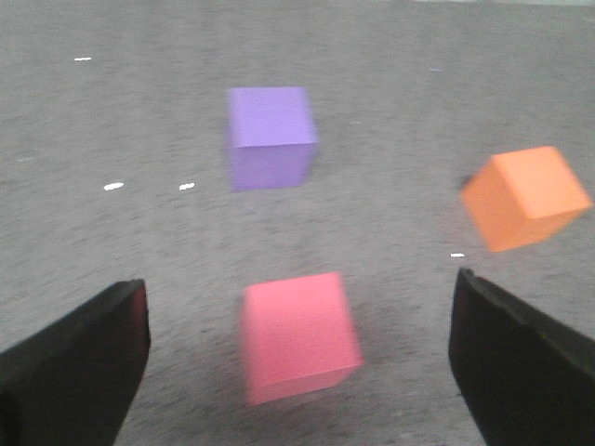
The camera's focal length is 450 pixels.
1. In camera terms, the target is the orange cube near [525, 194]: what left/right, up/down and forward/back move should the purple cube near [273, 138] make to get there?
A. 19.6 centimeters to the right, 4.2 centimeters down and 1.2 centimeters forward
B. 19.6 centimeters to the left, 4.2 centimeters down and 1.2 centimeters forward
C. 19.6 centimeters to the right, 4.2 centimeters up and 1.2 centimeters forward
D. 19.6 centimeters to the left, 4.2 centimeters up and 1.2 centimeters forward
A.
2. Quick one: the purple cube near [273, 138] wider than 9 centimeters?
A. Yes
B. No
B.
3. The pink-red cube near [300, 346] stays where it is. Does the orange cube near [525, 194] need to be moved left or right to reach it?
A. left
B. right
A.
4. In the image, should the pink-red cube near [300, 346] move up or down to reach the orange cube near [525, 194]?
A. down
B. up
B.
